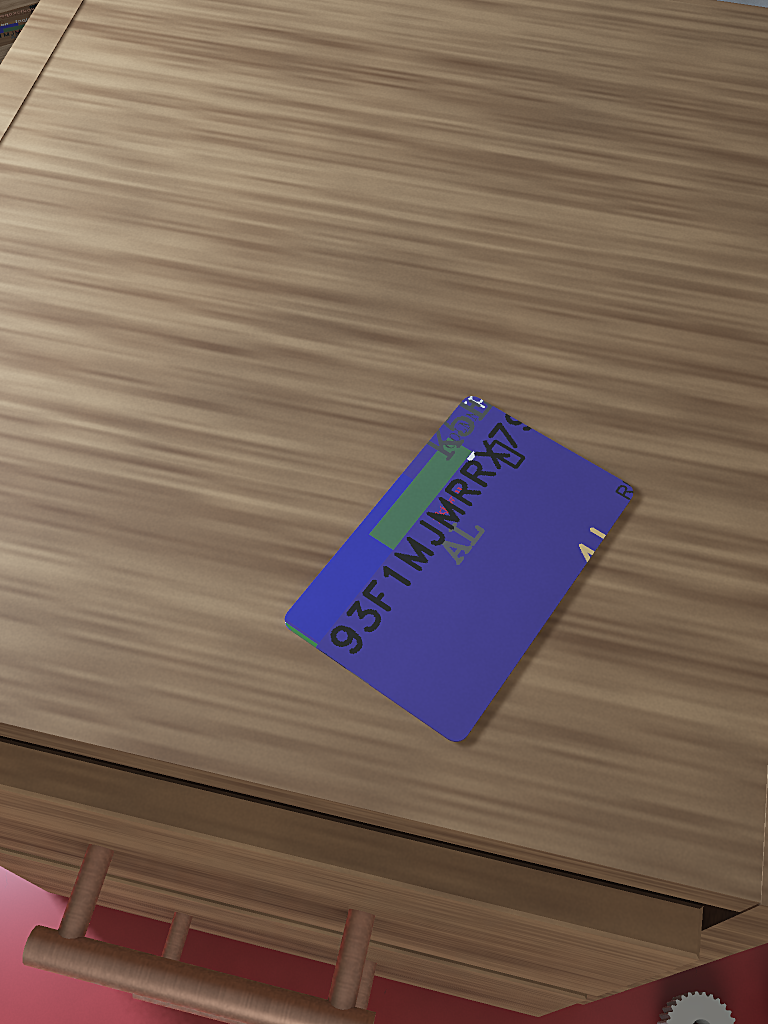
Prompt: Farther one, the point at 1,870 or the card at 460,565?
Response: The point at 1,870 is the more distant one.

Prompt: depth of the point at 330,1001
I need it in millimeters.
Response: I'd say 285 millimeters.

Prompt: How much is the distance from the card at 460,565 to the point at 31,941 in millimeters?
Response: Close to 164 millimeters.

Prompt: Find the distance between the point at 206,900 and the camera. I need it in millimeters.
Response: I'd estimate 379 millimeters.

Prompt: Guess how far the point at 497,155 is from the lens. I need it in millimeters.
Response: Maybe 335 millimeters.

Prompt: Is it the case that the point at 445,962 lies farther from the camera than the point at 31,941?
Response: Yes

